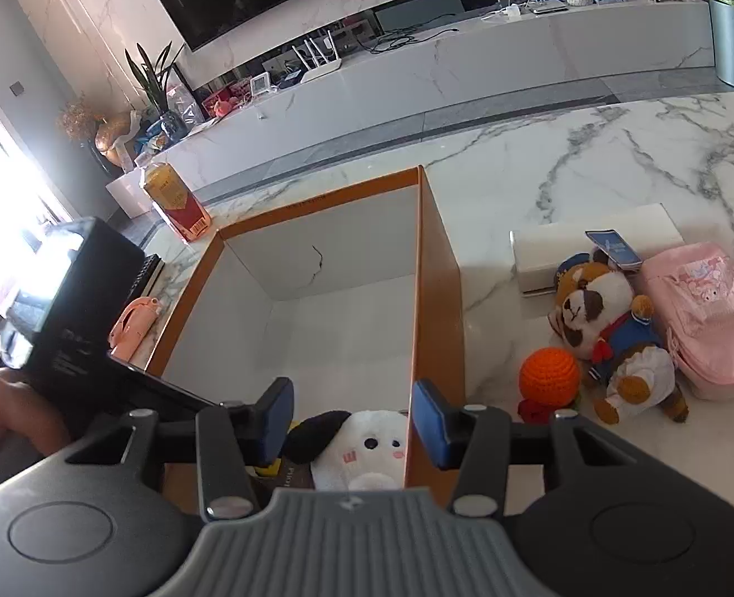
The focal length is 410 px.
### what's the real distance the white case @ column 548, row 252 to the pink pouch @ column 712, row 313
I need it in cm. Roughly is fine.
As the crow flies, the white case @ column 548, row 252 to the pink pouch @ column 712, row 313 is 15 centimeters.

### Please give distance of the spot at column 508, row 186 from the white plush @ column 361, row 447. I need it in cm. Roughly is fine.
The spot at column 508, row 186 and the white plush @ column 361, row 447 are 36 centimeters apart.

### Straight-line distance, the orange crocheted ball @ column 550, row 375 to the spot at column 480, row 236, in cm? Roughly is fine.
Measured in 3D, the distance from the orange crocheted ball @ column 550, row 375 to the spot at column 480, row 236 is 21 centimeters.

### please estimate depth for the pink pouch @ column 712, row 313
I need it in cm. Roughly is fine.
The distance from the camera to the pink pouch @ column 712, row 313 is 21 centimeters.

